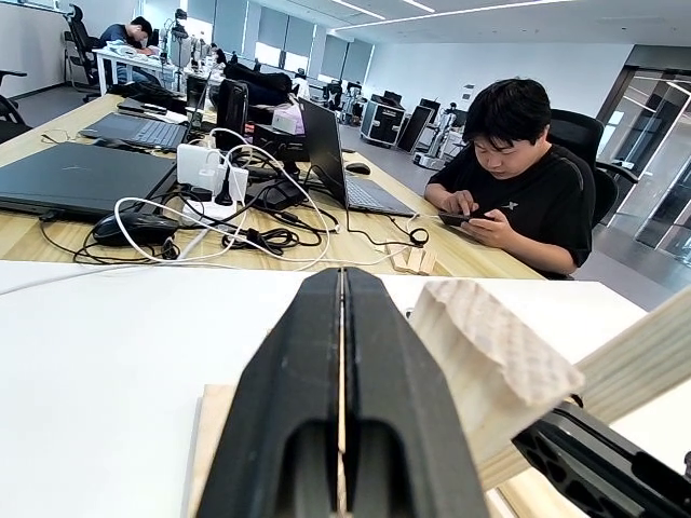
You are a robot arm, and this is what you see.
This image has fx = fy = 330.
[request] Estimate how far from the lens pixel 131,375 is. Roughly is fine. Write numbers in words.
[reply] twelve inches
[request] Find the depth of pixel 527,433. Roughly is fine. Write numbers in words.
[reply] six inches
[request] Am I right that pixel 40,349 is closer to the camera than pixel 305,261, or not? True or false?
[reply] true
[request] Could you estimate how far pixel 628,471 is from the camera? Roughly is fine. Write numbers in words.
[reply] five inches
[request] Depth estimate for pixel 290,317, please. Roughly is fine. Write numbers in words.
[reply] three inches
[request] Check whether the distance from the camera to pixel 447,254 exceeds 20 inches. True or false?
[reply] true
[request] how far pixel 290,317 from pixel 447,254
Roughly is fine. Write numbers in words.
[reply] thirty inches
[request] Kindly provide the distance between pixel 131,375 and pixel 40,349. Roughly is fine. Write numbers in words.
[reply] three inches
